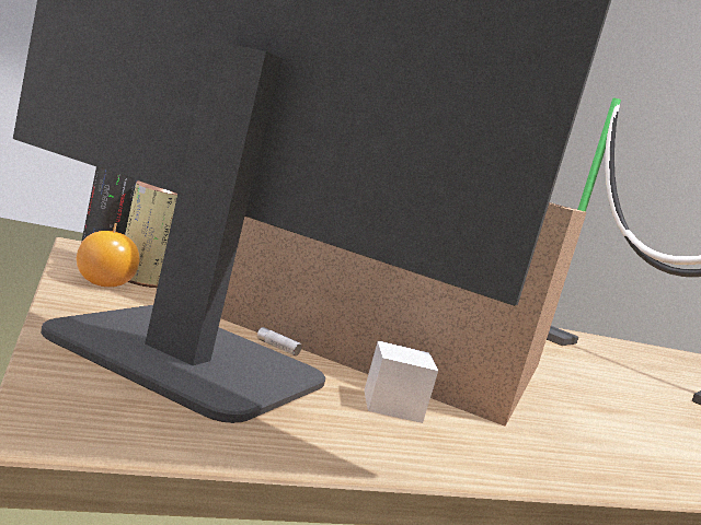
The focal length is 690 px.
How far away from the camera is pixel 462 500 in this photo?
1.681 feet

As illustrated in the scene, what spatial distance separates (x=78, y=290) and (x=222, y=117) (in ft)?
0.996

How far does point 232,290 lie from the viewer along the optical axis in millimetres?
781

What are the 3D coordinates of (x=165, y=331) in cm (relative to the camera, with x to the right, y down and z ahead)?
(-16.1, 6.1, 60.8)

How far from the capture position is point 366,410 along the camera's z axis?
0.626 metres

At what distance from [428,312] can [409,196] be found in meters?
0.198

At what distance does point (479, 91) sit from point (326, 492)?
306 millimetres

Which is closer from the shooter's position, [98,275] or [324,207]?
[324,207]

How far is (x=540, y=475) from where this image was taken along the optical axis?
584 mm

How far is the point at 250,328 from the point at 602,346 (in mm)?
716

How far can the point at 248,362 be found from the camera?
2.102 feet

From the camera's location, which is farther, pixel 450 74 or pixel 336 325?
pixel 336 325

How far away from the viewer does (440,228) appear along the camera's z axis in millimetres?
525

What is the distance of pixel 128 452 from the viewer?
0.448m

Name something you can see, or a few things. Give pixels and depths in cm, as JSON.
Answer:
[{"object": "cube", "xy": [400, 382], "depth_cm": 62.3}, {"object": "battery", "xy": [279, 341], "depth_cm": 72.9}, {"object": "monitor", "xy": [306, 152], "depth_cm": 57.2}]

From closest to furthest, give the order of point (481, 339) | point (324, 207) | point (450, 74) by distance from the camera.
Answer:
point (450, 74)
point (324, 207)
point (481, 339)

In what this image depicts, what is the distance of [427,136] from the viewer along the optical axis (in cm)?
52.6

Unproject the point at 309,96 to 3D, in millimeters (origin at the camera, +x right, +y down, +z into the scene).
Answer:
(-34, -136, 568)
